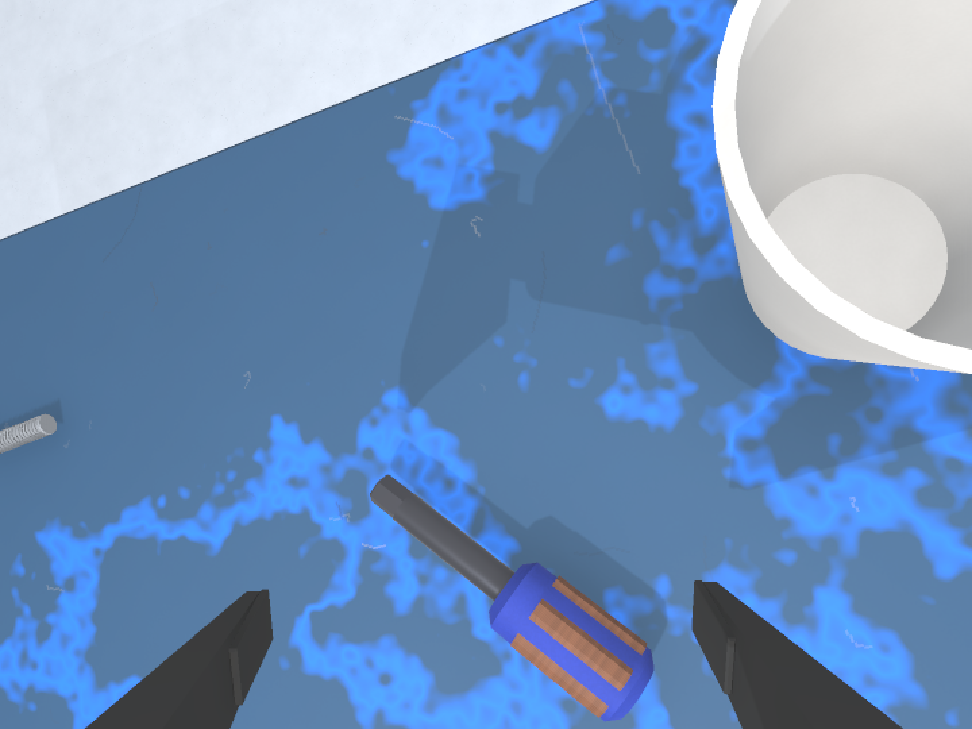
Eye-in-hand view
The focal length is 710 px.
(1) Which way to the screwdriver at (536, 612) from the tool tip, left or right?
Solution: Right
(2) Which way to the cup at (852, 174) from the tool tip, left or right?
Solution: Right
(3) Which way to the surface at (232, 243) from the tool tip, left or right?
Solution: Left
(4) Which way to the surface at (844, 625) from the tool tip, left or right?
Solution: Right
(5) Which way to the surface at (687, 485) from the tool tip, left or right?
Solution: Right
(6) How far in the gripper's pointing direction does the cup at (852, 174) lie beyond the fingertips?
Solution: 5.3 cm
